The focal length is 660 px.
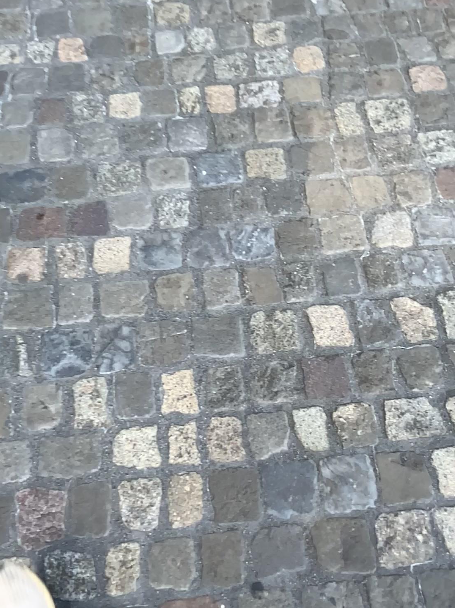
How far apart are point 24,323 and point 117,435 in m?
0.31

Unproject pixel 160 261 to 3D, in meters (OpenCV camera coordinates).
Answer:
(-0.15, -0.09, 1.43)

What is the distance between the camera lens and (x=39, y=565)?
118 cm

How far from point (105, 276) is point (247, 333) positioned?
1.09 feet

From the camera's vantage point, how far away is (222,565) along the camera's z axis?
1.19m

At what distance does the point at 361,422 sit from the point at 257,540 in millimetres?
300

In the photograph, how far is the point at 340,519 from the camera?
1227 mm

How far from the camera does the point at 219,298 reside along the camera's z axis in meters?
1.40

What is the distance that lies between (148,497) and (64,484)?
0.16 m

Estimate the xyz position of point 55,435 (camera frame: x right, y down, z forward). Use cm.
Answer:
(-33, 25, 128)

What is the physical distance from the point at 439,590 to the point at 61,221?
1.05 meters

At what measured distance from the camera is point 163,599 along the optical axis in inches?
45.7

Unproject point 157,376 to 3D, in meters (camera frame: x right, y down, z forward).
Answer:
(-0.14, 0.14, 1.33)

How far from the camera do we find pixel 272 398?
132cm

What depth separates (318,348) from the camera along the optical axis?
1.37m

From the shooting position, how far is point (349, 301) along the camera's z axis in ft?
4.64

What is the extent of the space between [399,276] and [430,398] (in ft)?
0.89

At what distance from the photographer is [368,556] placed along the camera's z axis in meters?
1.20
